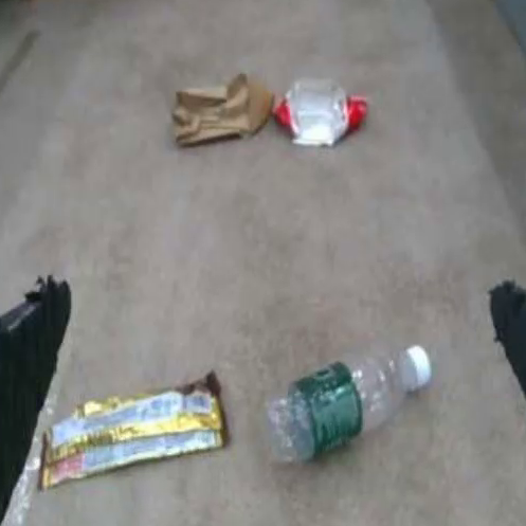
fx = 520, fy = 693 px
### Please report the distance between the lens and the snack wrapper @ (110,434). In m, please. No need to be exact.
0.56 meters, roughly.

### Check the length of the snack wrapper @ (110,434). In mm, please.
Estimated 198 millimeters.

